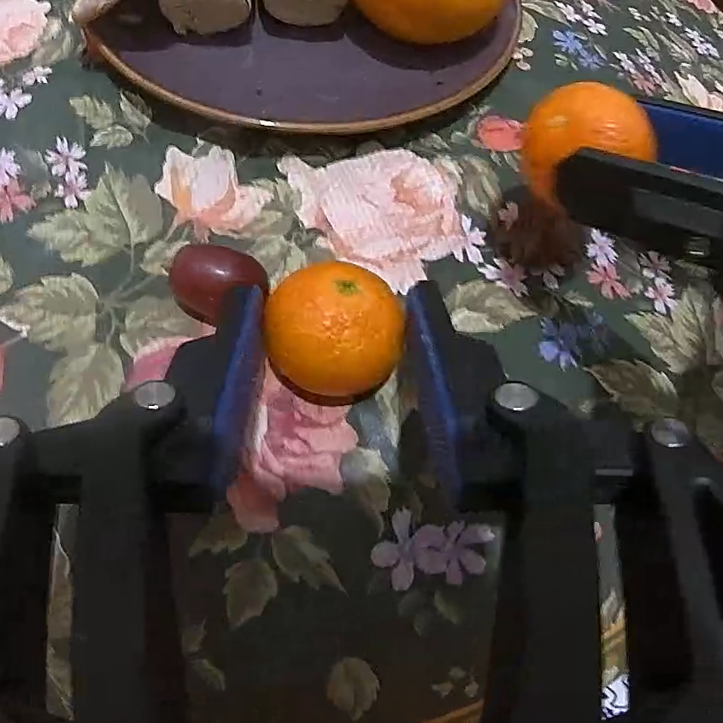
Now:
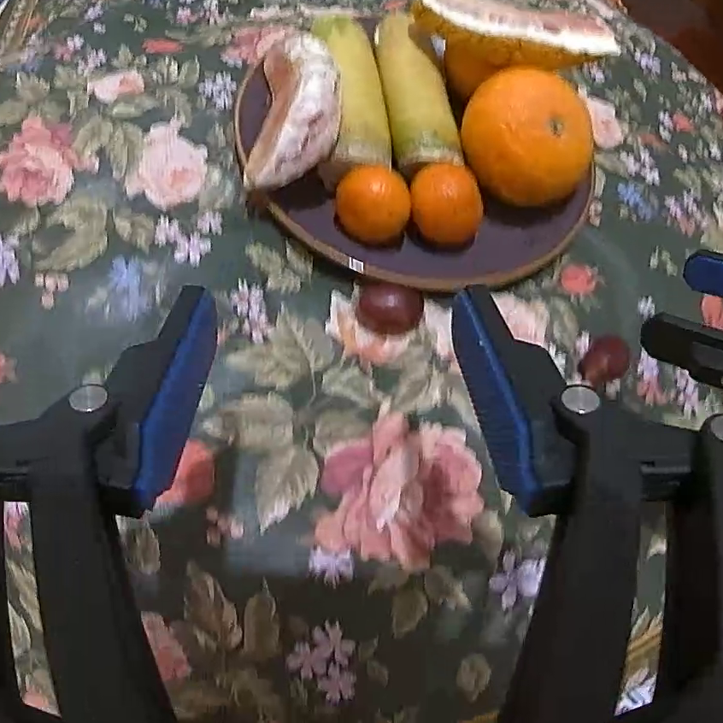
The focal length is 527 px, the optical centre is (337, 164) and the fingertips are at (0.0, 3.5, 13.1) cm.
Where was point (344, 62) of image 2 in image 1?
out of view
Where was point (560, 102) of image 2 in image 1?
out of view
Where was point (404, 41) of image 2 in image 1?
out of view
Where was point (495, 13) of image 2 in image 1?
out of view
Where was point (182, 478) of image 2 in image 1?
out of view
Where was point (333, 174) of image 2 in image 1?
[178, 6]
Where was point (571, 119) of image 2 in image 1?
out of view
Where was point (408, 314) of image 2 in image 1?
[264, 169]
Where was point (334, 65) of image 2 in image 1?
out of view
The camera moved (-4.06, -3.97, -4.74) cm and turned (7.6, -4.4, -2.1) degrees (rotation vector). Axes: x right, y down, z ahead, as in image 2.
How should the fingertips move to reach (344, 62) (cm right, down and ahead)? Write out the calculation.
Match in image 1: out of view, so can't triangulate
Depth by eye ≈ 27.0 cm
Right of the camera = (x - centre x) * depth / focal length = (344 - 337) * 27.0 / 527 = 0.4 cm
Down from the camera = (y - centre y) * depth / focal length = (62 - 164) * 27.0 / 527 = -5.2 cm
From the fingertips = (right, down, depth) - fingertips = (0.4, -5.2, 27.0) - (0.0, 3.5, 13.1) = (0.4, -8.7, 13.9) cm
Would closing now pinch that exact spot? no
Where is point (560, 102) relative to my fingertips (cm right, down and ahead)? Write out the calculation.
Match in image 1: out of view, so can't triangulate
Depth by eye ≈ 22.9 cm
Right of the camera ≈ 10.4 cm
Down from the camera ≈ -2.9 cm
From the fingertips = (right, down, depth) - fingertips = (10.4, -2.9, 22.9) - (0.0, 3.5, 13.1) = (10.4, -6.4, 9.8) cm
Would closing now pinch that exact spot? no
